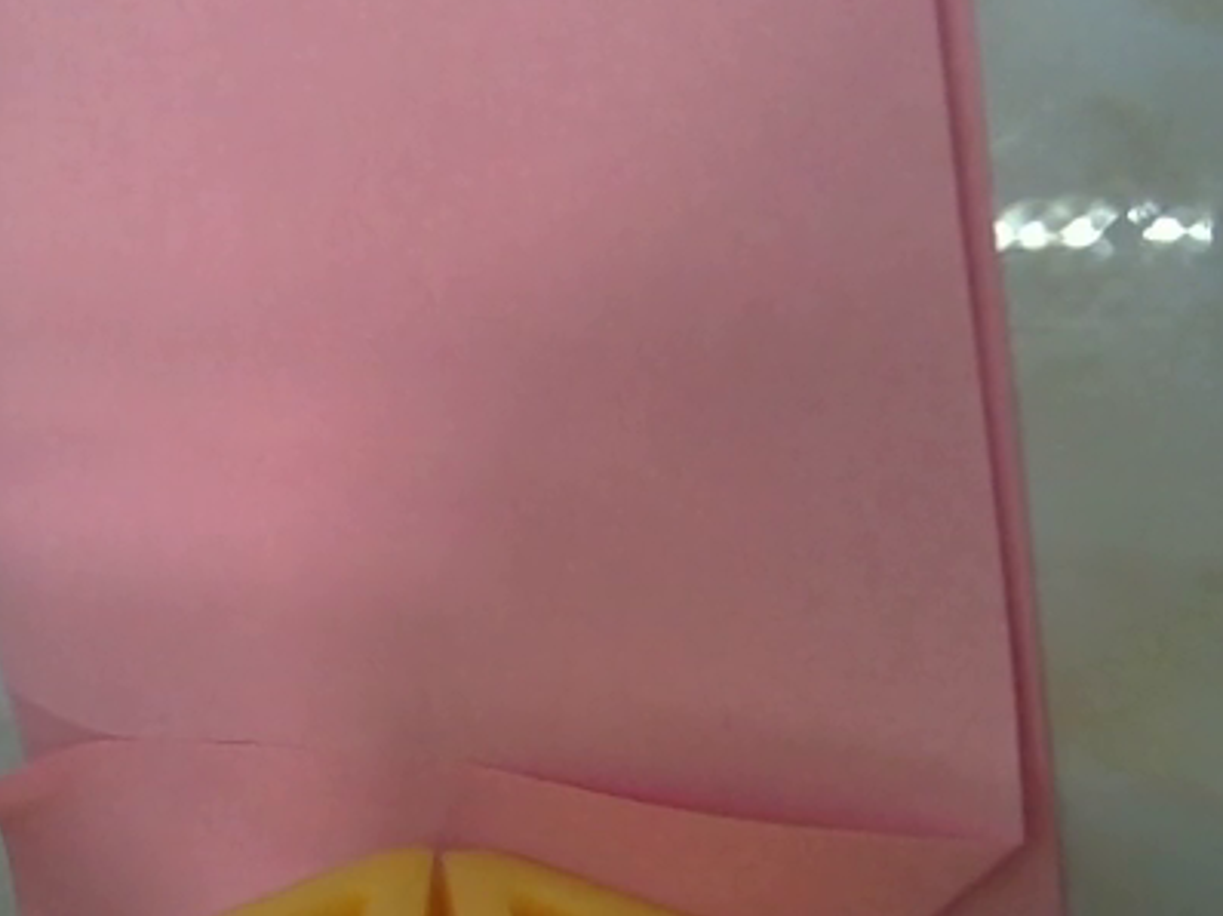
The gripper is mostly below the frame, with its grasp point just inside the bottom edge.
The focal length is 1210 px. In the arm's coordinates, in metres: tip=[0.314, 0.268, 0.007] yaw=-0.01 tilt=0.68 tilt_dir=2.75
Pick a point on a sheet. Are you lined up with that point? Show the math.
Sheet: at (410, 253)
Where the gripper would land if lowered vertically: (454, 902)
Offset right in the picture ≈ -0.001 m
Offset up in the picture ≈ 0.050 m
Picture right, in the arm's axes = (cos(yaw), sin(yaw)) = (cos(-0.01), sin(-0.01)) = (1.000, -0.010)
Picture up, in the arm's axes = (-sin(yaw), cos(yaw)) = (0.010, 1.000)
Move = offset right * picture right + offset up * picture up = -0.001 * (1.000, -0.010) + 0.050 * (0.010, 1.000) = (-0.001, 0.050) m
New position = tip + move = (0.314, 0.268) + (-0.001, 0.050) = (0.313, 0.318) m
Length of the move = sqrt((-0.001)^2 + 0.050^2) = 0.050 m
Lined up (within 0.02 m)? 0.050 >= 0.02, so no
